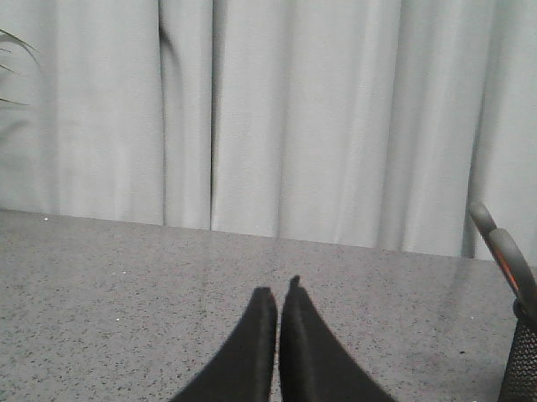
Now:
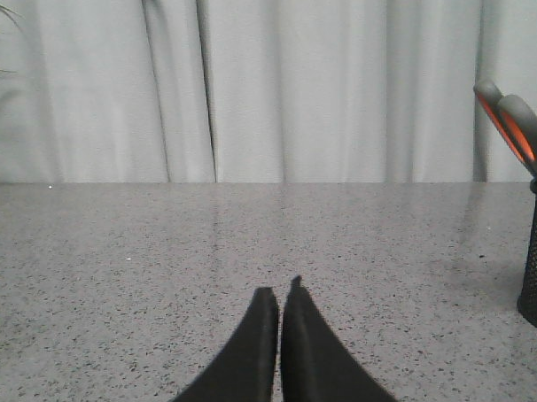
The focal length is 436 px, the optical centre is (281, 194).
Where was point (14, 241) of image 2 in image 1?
[4, 283]
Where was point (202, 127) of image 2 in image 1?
[203, 176]
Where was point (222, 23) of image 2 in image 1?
[235, 81]
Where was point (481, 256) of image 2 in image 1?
[462, 352]
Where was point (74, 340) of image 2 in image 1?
out of view
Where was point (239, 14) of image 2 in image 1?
[252, 75]
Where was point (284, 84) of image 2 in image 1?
[288, 143]
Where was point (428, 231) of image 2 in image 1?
[413, 315]
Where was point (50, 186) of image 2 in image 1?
[46, 217]
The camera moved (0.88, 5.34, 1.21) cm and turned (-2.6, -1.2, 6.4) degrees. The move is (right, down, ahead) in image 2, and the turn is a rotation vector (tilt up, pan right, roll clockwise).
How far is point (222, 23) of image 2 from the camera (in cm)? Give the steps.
Match in image 1: (235, 81)
Lens distortion: small
Corrected for the turn = (235, 81) rotated by (2.6, 1.2, -6.4) degrees = (230, 65)
Disparity in y = 65 - 23 = 42 px
Pixels from centre = 65 - 194 = -129 px
Depth = (focal length × move down - pixels from centre × move ahead) / disparity = (436 × 5.34 - (-129) × 1.21) / 42 = (2328.24 - (-156.09)) / 42 = 2484.33 / 42 = 59.2 cm
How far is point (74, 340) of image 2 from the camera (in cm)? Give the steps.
Match in image 1: out of view, so can't triangulate
Depth by eye ≈ 29.2 cm
